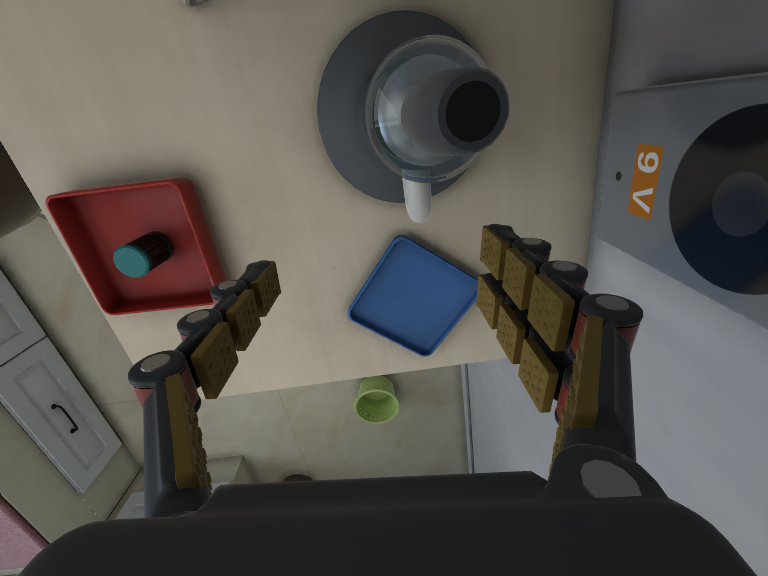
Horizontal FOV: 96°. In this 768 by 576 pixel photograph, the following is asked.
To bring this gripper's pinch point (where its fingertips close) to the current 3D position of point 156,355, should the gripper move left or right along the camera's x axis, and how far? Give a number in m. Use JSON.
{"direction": "left", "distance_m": 0.066}

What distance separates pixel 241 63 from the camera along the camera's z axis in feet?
0.926

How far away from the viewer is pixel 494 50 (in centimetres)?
28.1

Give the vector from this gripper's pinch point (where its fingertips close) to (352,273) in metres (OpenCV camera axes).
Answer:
(-0.031, -0.012, 0.196)

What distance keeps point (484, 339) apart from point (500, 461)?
0.727 meters

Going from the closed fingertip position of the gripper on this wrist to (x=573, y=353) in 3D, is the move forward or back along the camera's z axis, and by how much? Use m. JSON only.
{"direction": "back", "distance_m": 0.065}

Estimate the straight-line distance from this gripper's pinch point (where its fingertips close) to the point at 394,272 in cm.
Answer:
19.3

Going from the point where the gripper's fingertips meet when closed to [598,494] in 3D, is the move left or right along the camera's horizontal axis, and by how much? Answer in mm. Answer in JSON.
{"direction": "right", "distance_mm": 32}

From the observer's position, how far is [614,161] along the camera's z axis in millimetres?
256

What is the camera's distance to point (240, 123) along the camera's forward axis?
0.989ft

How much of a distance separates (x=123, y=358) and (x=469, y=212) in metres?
1.537

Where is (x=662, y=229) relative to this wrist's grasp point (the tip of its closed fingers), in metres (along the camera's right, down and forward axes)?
(0.179, -0.034, 0.051)

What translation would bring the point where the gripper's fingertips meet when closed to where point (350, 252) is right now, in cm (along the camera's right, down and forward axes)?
(-3.2, -3.3, 18.6)

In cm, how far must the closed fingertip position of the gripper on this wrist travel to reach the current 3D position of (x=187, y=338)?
8.5

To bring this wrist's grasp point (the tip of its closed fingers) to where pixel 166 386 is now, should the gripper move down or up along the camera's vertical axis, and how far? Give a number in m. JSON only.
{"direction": "down", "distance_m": 0.030}

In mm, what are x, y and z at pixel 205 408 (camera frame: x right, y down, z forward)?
(-758, 512, 1476)

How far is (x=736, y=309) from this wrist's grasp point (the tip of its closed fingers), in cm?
18.5

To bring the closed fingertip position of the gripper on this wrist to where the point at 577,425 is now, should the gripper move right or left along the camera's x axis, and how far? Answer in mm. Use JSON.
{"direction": "right", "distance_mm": 39}

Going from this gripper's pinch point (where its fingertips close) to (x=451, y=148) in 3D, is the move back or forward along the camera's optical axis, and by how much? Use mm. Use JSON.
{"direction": "back", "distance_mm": 85}

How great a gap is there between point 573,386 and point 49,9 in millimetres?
422
